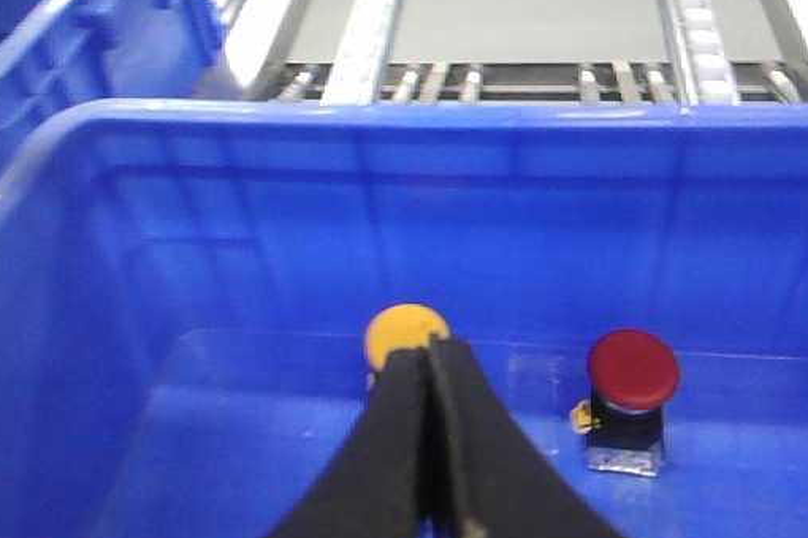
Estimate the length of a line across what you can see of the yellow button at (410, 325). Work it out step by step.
Actual span ~ 3.6 cm
Opposite edges: (364, 349), (437, 313)
Span in pixels = sqrt((437 - 364)**2 + (349 - 313)**2) = 81 px
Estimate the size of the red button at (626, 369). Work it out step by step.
Actual span ~ 3.7 cm
Opposite edges: (588, 369), (678, 369)
Span in pixels = 678 - 588 = 90 px
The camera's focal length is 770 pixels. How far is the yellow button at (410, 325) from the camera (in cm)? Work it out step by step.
Depth = focal length * actual span / span in pixels = 770 * 3.6 / 81 = 34.2 cm
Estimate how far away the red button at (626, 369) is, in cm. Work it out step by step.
Depth = focal length * actual span / span in pixels = 770 * 3.7 / 90 = 31.7 cm
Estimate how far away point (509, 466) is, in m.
0.081
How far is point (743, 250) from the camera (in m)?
0.353
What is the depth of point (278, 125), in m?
0.336
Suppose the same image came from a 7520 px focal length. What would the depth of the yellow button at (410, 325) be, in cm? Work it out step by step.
Depth = focal length * actual span / span in pixels = 7520 * 3.6 / 81 = 334.2 cm
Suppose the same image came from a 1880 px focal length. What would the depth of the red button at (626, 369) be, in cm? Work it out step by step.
Depth = focal length * actual span / span in pixels = 1880 * 3.7 / 90 = 77.3 cm
